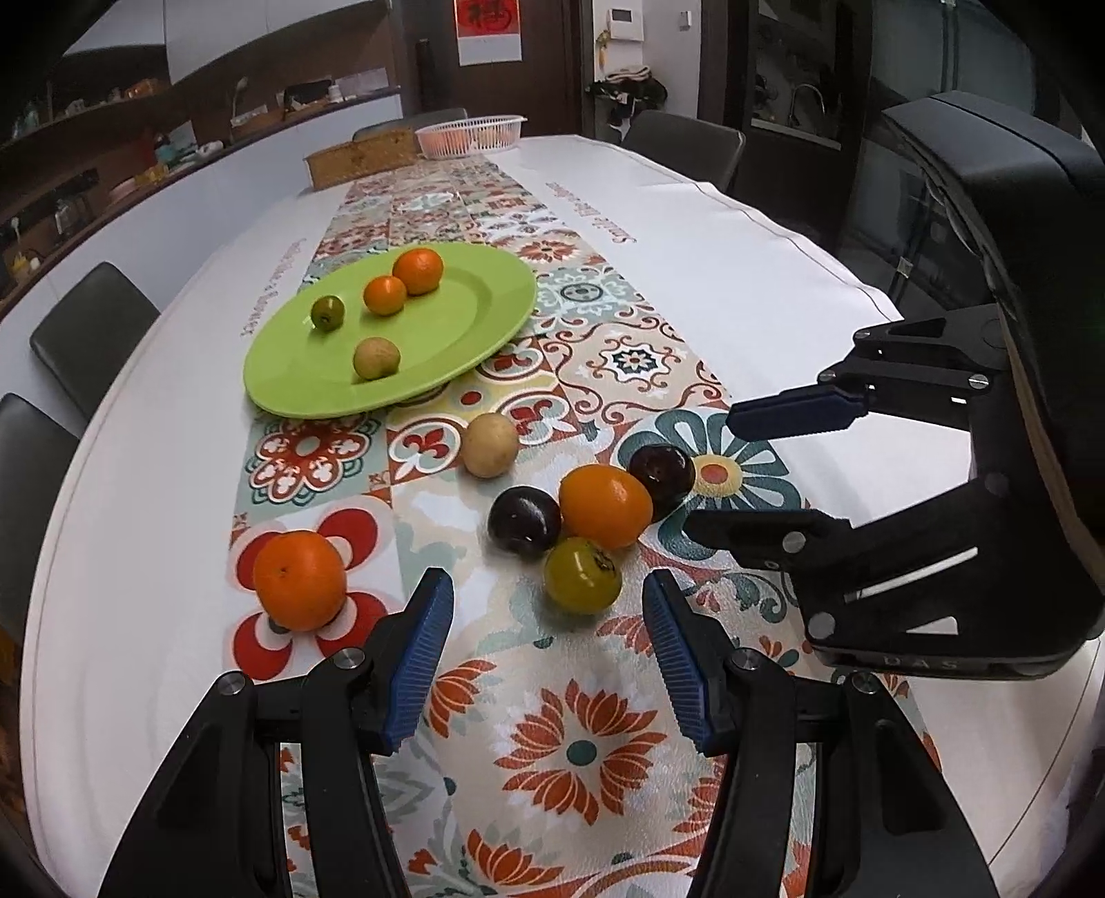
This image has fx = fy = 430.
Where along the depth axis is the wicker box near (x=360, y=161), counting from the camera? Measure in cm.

70.9 cm.

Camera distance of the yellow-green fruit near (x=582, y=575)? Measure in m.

0.141 m.

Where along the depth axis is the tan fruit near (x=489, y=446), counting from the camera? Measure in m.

0.182 m.

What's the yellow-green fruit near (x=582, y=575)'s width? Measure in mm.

29 mm.

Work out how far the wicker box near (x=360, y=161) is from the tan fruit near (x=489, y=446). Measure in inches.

37.8 in.

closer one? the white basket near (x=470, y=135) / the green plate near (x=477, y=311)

The green plate.

